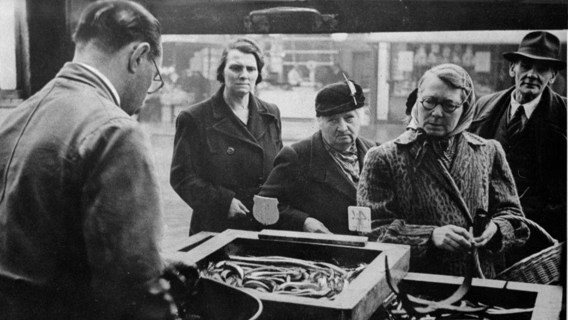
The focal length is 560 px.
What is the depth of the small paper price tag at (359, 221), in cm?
270.7
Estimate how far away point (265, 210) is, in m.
2.887
